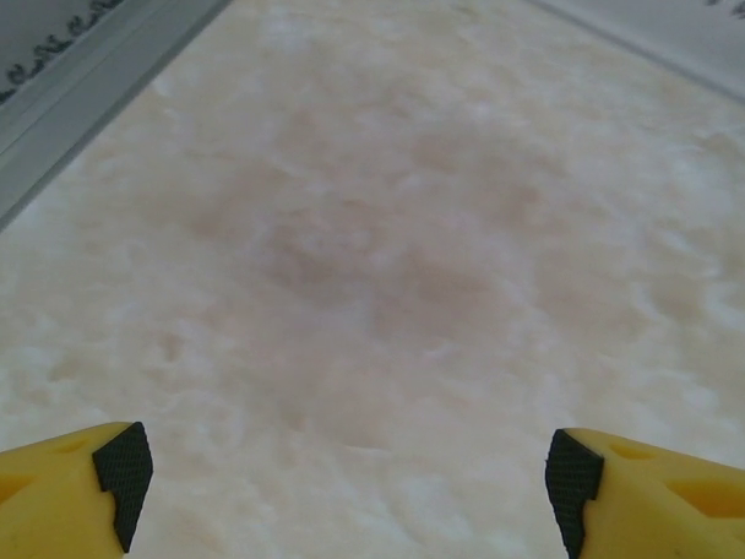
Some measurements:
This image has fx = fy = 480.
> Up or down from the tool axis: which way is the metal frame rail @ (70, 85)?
Up.
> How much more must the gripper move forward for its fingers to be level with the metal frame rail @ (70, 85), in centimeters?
25.2cm.
